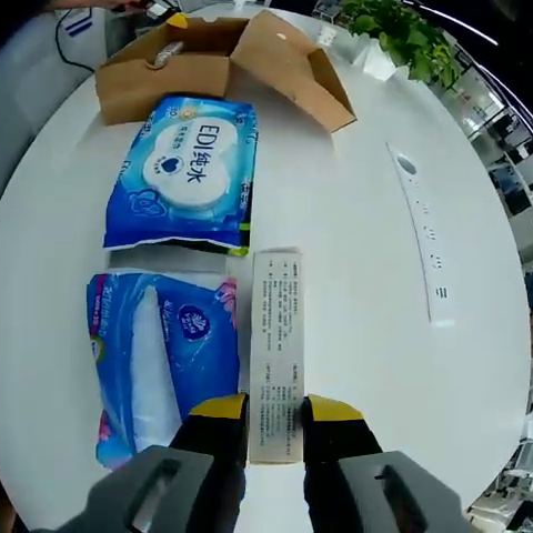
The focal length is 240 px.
The width across the long white printed pack at pixel (277, 344) works out to 0.026 m.
The depth at the white power strip is 0.258 m.
Between the blue wipes pack at pixel (184, 167) and the long white printed pack at pixel (277, 344), the one lying at greater depth is the blue wipes pack.
